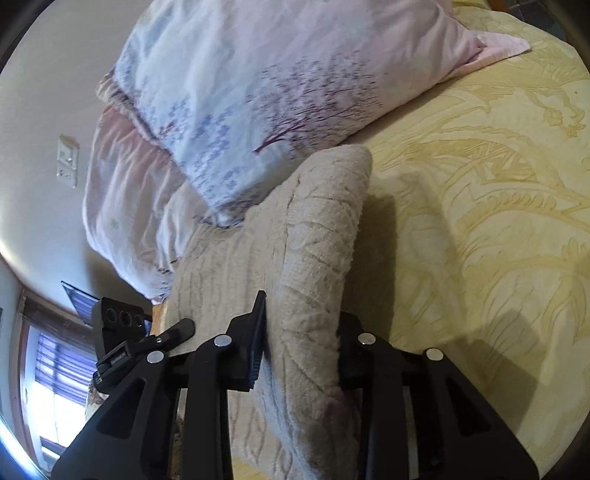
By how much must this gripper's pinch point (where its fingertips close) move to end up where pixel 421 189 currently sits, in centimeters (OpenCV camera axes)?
(8.5, -7.1, 0.5)

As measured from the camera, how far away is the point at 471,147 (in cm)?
11.0

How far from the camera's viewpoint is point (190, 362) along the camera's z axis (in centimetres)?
7.3

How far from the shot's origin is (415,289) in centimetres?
11.5

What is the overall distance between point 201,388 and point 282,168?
213mm

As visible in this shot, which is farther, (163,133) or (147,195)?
(147,195)

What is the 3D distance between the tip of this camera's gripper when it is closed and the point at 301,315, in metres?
0.045

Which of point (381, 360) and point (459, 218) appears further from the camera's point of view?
point (459, 218)

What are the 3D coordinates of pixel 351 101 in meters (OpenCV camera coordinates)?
(0.049, -0.118, 0.162)

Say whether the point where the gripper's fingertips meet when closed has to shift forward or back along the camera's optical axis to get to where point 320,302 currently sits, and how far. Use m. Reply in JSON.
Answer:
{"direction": "back", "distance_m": 0.042}

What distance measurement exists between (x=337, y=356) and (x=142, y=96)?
1.237ft

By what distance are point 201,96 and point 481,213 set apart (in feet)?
0.846

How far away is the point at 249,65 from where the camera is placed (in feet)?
0.504

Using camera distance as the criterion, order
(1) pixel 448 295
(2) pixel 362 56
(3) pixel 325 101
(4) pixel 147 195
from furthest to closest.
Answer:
(4) pixel 147 195 → (3) pixel 325 101 → (2) pixel 362 56 → (1) pixel 448 295

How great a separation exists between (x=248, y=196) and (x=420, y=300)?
220mm

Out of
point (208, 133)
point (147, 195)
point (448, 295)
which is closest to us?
point (448, 295)

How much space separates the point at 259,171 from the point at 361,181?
0.149m

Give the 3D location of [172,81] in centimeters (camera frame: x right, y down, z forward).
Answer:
(-14.2, -18.6, 18.9)

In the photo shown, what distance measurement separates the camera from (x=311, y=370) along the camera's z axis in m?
0.071

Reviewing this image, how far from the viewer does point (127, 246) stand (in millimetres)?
390

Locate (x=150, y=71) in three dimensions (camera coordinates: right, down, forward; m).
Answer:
(-0.189, -0.222, 0.190)

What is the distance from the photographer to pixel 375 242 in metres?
0.150

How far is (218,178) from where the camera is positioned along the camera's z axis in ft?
0.849

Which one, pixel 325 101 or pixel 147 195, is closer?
pixel 325 101

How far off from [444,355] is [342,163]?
0.330 feet

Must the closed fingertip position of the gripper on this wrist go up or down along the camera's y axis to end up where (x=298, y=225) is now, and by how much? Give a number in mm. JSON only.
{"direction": "up", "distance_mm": 44}

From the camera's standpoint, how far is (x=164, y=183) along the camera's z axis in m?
0.328
